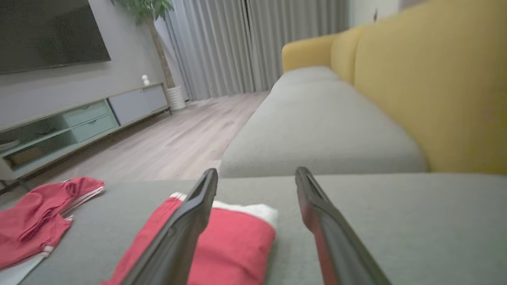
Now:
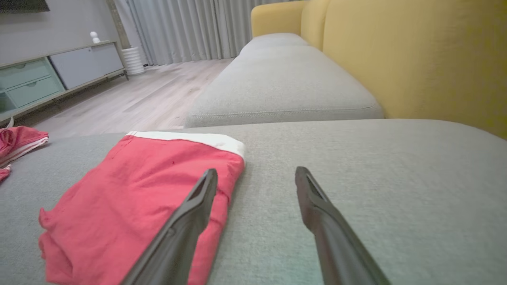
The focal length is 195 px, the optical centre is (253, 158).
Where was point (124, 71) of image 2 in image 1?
[168, 107]
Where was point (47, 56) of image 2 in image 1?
[106, 98]
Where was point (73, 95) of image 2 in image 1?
[125, 130]
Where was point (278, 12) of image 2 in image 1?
[308, 47]
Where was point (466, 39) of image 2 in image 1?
out of view
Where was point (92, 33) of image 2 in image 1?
[143, 76]
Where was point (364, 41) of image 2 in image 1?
[398, 80]
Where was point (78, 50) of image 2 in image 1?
[132, 92]
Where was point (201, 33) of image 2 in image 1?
[236, 70]
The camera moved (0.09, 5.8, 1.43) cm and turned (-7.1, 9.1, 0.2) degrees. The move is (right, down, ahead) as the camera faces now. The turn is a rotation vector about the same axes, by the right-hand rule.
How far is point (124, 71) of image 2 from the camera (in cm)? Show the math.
Match in image 1: (168, 107)
Lens distortion: small
With the camera's turn undone = (168, 107) rotated by (7.1, -9.1, -0.2) degrees = (123, 74)
Parallax in y = 74 - 71 = 3 px, too small to triangulate
Estimated depth: about 253.1 cm
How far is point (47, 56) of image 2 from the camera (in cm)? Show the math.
Match in image 1: (106, 98)
Lens distortion: too large to triangulate
Estimated depth: about 163.0 cm
